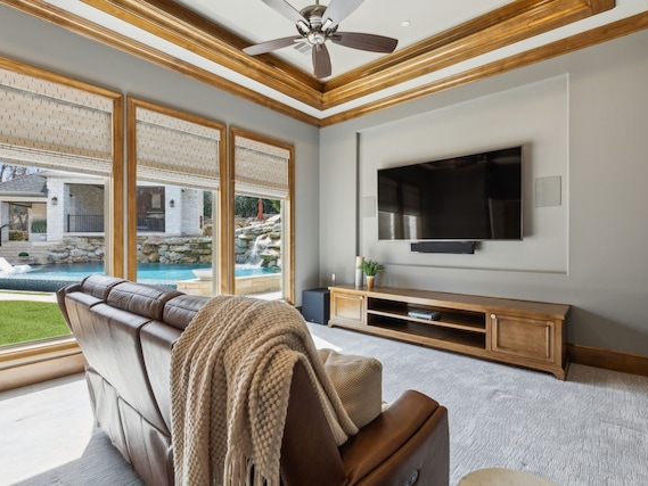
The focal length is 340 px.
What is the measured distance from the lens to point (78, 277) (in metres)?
3.17

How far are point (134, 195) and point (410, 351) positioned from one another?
3130 mm

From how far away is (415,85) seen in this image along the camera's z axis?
4.08 meters

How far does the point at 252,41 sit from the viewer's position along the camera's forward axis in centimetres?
362

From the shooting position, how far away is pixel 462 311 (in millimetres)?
3726

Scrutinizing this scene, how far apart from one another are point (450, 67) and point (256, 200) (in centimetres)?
278

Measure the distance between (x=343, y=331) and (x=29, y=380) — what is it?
117 inches

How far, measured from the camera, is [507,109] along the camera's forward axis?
140 inches

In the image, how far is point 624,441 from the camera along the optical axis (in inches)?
74.2

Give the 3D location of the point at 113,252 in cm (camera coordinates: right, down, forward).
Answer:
(-196, 9, 316)

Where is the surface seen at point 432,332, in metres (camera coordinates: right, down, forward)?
(1.15, 0.96, 3.62)

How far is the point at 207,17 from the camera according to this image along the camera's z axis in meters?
3.21

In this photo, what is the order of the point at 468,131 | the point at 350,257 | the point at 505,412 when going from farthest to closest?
the point at 350,257, the point at 468,131, the point at 505,412

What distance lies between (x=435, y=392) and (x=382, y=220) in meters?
2.35

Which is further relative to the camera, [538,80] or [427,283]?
[427,283]

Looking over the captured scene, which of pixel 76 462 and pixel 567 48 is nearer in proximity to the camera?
pixel 76 462

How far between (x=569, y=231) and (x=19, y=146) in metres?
4.70

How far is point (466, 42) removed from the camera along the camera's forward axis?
132 inches

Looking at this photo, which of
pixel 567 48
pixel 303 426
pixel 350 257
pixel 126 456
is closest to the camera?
pixel 303 426

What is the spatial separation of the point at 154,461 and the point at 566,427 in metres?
2.24

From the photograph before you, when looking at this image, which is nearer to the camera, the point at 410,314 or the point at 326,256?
the point at 410,314

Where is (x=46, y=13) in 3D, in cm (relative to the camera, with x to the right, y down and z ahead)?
(-221, -183, 271)

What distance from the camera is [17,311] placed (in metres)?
2.95
